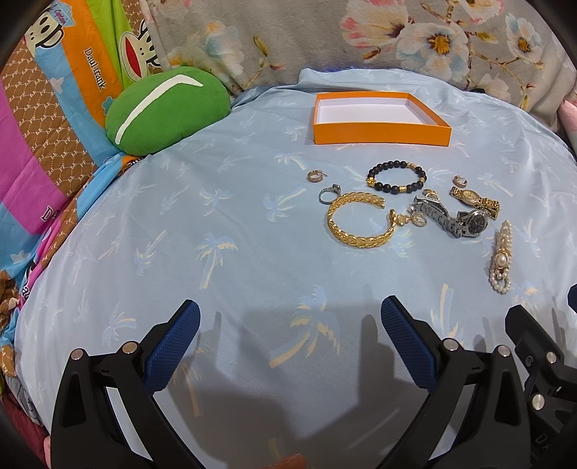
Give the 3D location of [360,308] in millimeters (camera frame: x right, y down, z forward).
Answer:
(45, 46, 127)

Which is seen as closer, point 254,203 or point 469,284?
point 469,284

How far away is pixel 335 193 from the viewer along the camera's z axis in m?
0.210

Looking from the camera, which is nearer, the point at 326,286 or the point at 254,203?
the point at 326,286

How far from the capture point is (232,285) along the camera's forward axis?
0.514ft

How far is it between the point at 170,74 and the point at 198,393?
0.720m

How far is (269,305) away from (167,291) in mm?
91

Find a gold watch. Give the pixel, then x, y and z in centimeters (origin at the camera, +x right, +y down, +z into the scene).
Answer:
(474,198), at (18.4, -3.5, 16.0)

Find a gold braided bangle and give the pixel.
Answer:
(355, 222)

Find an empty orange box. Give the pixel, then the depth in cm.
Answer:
(379, 134), 26.3 cm

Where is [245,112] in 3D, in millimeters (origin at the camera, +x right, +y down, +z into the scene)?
(-96, -270, 435)

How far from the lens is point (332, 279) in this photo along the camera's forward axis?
0.479 feet

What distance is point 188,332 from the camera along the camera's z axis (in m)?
0.096

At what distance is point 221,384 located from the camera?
0.107 metres

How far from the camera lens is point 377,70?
0.416 metres

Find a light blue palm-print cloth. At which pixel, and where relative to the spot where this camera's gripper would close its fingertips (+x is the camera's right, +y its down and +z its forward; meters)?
(234, 235), offset (-0.047, -0.034, 0.063)

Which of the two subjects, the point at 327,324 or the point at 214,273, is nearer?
the point at 327,324

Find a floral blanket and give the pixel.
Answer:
[361,36]

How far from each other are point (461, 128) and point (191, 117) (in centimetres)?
59.2

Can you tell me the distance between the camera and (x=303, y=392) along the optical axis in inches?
3.90

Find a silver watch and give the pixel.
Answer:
[454,217]

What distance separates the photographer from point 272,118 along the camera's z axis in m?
0.386

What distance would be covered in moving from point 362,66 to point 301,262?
57.2cm
